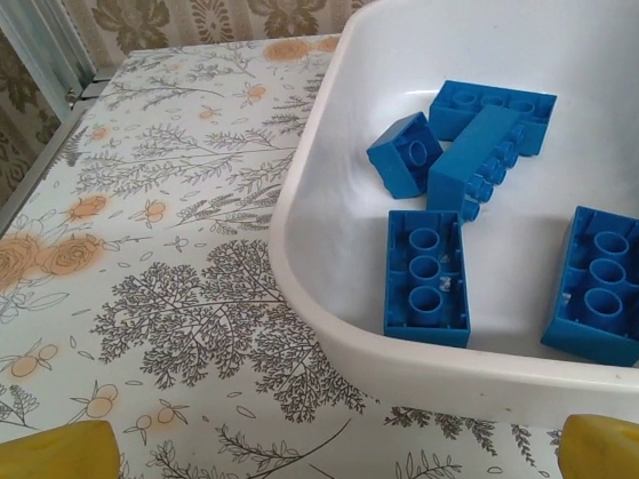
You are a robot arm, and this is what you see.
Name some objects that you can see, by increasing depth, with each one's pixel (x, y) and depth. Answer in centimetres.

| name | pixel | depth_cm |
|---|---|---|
| blue toy building block | [426, 296] | 17.8 |
| blue toy building block | [479, 159] | 20.8 |
| blue toy building block | [404, 154] | 22.6 |
| blue toy building block | [457, 103] | 25.2 |

